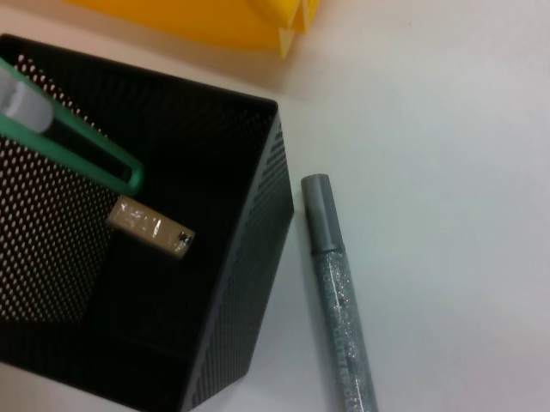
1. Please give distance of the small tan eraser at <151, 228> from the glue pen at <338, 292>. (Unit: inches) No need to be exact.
approx. 3 inches
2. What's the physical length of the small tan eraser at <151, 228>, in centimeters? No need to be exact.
approx. 3 centimeters
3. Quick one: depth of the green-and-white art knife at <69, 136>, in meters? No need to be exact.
approx. 0.16 meters
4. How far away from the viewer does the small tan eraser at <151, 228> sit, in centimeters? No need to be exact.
approx. 20 centimeters
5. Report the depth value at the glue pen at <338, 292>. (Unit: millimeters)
approx. 205 millimeters
